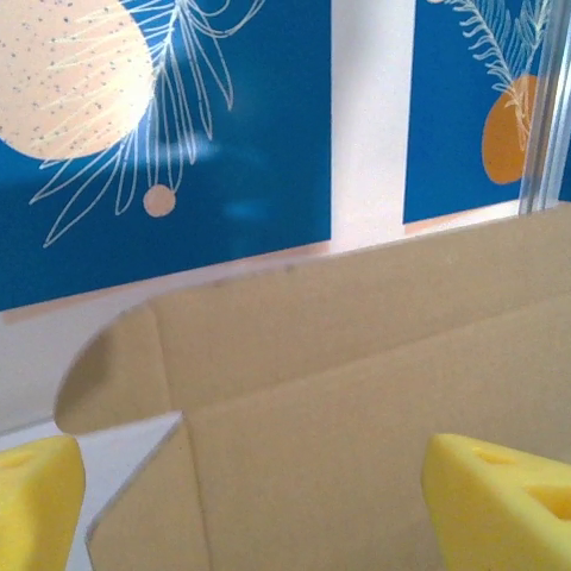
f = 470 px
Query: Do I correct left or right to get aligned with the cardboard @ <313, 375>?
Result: Right, no doubt.
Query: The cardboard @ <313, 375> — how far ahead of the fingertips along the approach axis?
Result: Roughly 95 mm.
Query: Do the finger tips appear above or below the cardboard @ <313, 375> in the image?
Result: In the image, the finger tips are below the cardboard @ <313, 375>.
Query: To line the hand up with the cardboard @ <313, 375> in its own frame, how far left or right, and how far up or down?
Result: It's 27 mm right and 49 mm down.
